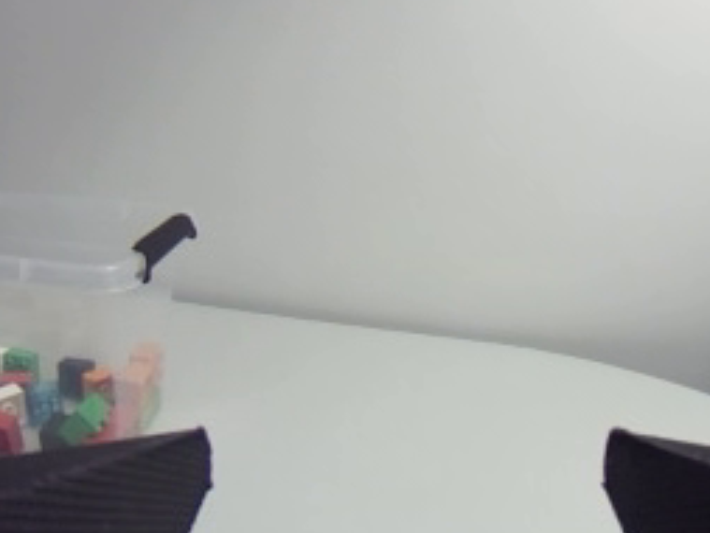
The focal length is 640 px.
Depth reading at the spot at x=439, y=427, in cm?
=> 57.6
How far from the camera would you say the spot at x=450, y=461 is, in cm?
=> 52.4
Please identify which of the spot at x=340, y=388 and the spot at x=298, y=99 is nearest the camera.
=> spot at x=340, y=388
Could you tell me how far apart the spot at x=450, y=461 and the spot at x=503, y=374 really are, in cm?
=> 19.9
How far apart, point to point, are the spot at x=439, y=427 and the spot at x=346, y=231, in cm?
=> 29.6
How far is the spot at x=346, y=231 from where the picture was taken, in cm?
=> 78.3
